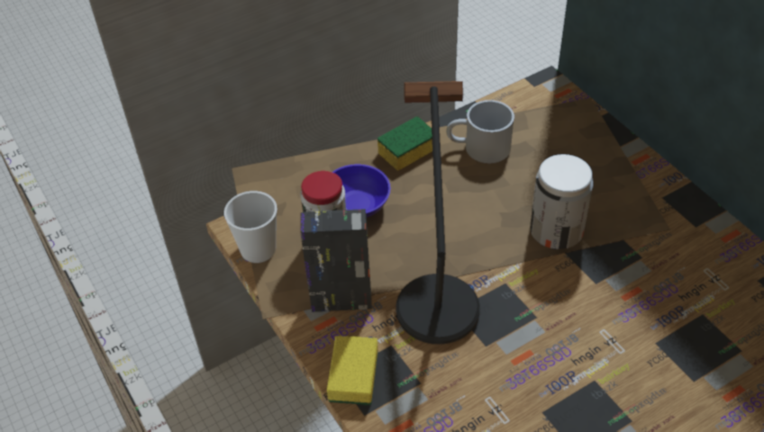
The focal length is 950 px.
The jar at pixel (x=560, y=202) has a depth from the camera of 5 feet.
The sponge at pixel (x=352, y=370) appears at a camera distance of 5 feet.
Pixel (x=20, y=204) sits 10 feet from the camera.
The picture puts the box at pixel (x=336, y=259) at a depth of 5 feet.
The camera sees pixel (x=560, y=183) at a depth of 5 feet.
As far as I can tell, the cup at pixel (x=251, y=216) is 5 feet from the camera.
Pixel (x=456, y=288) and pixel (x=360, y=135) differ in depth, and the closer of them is pixel (x=456, y=288).
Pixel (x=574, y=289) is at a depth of 5 feet.
